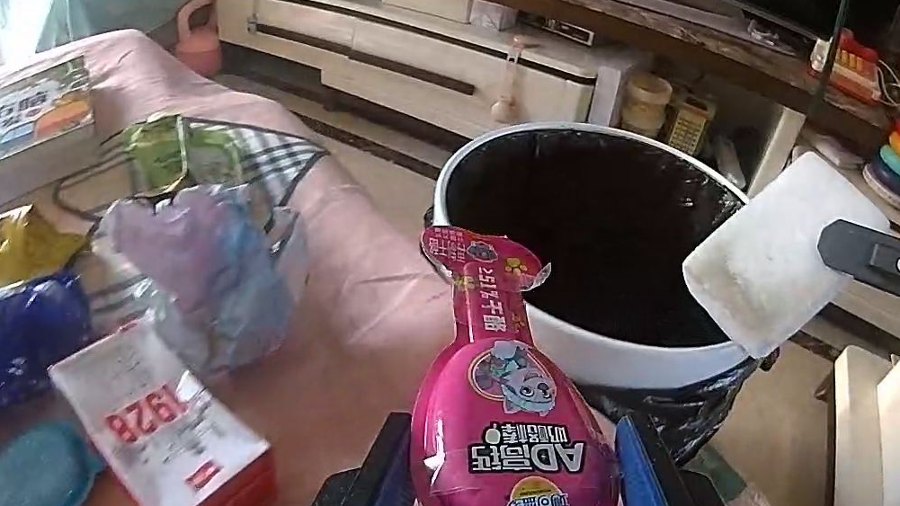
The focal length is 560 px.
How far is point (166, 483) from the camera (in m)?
0.137
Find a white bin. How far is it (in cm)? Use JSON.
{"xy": [630, 366], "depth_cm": 22.8}
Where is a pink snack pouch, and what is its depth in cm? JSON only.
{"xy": [511, 450], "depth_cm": 10.5}
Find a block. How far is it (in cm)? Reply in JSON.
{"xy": [779, 256], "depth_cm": 19.5}
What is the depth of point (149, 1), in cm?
114.5
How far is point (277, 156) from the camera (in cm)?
31.6
